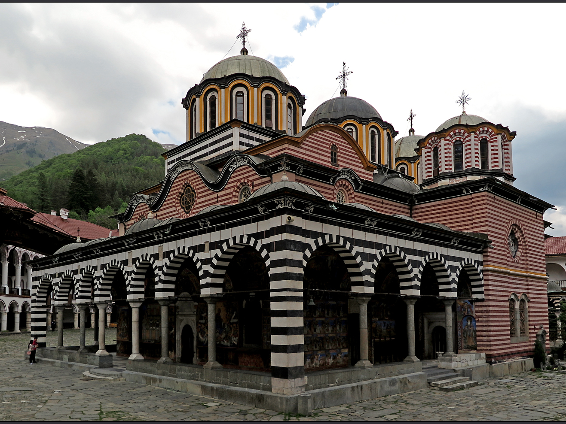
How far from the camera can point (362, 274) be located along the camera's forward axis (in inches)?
466

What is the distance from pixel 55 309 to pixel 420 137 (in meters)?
25.3

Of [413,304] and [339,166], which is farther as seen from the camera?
[339,166]

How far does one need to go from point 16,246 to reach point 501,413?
35772mm

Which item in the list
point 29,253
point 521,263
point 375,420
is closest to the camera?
point 375,420

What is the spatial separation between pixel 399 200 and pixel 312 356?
28.4 feet

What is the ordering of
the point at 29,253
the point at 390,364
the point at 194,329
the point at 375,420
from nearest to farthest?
the point at 375,420, the point at 390,364, the point at 194,329, the point at 29,253

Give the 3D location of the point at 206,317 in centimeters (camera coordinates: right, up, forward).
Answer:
(-236, -329, 1540)

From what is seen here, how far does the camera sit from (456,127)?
20712 mm

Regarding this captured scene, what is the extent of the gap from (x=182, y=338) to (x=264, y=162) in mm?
6319

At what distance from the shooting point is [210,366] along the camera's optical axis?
11.9 metres

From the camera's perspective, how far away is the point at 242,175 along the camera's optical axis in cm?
1638

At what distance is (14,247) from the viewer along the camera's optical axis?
3858 cm

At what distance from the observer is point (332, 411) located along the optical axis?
10.0m

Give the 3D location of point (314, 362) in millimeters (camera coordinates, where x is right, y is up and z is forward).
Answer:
(833, -3954, 12935)

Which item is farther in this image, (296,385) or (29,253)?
(29,253)

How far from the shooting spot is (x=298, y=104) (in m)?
21.6

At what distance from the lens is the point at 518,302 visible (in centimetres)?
1813

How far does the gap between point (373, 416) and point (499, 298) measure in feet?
30.0

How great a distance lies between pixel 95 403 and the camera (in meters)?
10.9

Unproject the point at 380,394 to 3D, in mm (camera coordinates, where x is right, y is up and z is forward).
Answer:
(2309, -4307, 11618)

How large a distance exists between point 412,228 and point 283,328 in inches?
208

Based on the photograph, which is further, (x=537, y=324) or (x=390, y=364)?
(x=537, y=324)
